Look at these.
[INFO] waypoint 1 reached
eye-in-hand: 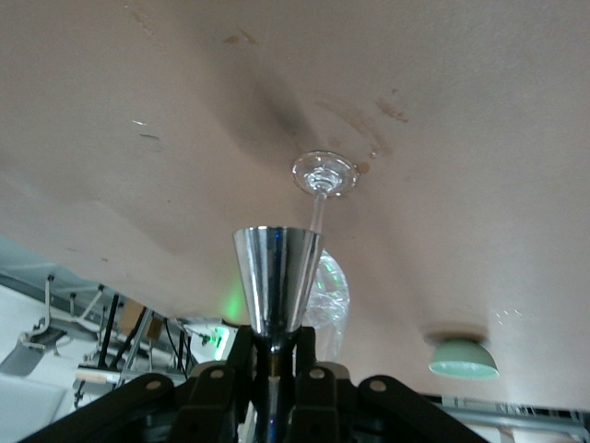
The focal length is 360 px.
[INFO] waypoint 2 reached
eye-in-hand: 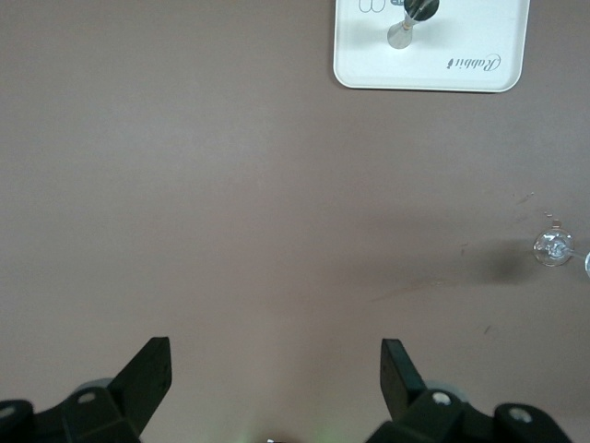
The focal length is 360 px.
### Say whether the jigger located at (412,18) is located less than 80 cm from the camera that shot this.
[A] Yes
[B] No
[A] Yes

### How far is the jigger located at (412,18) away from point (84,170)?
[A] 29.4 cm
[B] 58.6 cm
[B] 58.6 cm

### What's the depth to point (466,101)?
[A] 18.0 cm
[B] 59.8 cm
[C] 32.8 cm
[B] 59.8 cm

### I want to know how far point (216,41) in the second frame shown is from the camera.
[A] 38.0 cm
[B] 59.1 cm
[B] 59.1 cm

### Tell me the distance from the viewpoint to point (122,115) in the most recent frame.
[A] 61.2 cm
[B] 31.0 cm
[A] 61.2 cm

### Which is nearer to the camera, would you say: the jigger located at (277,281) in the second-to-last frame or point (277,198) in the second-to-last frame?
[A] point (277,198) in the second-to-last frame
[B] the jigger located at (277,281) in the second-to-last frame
[B] the jigger located at (277,281) in the second-to-last frame

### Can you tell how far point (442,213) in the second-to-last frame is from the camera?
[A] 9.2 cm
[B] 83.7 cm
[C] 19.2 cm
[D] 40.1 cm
[D] 40.1 cm

